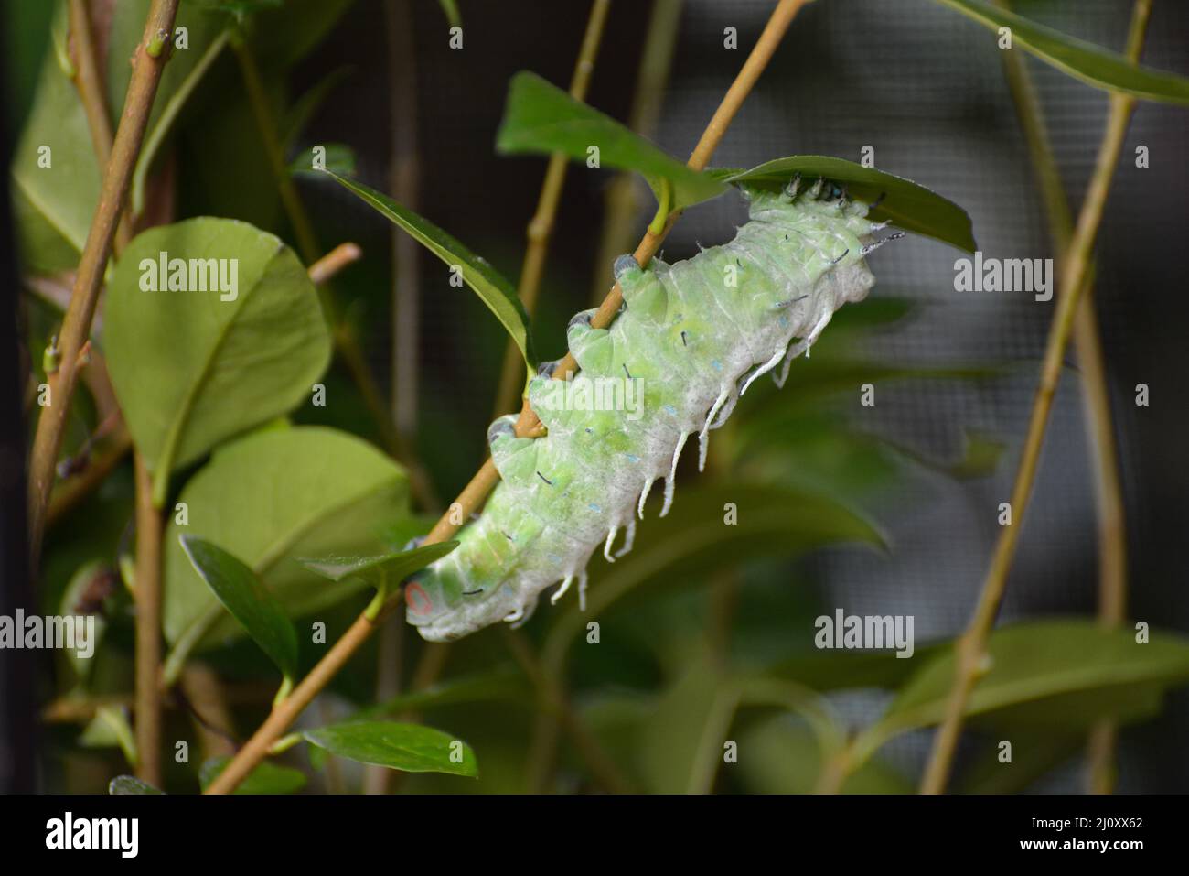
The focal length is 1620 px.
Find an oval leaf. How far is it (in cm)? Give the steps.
Position in the image: (208, 337)
Opposite edges: (158, 503), (258, 230)
Size in the image = √((258 − 158)² + (503 − 230)²) = 291 px
Real size ≈ 5.3 cm
Depth = focal length × real size ÷ size in the image = 1620 × 5.3 ÷ 291 = 29.5 cm
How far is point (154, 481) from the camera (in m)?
0.304
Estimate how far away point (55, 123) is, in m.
0.314
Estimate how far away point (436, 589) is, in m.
0.282
